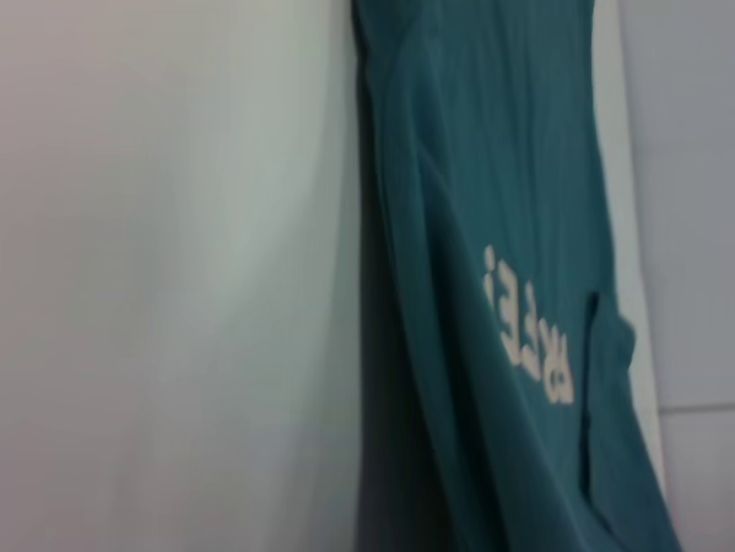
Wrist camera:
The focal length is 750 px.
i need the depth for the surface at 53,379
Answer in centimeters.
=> 13.8 cm
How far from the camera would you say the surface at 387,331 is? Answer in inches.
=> 10.4 in
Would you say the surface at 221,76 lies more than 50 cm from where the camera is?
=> no
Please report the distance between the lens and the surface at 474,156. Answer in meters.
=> 0.382 m
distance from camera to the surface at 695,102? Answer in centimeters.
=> 110.0 cm
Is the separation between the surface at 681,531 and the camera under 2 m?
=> yes
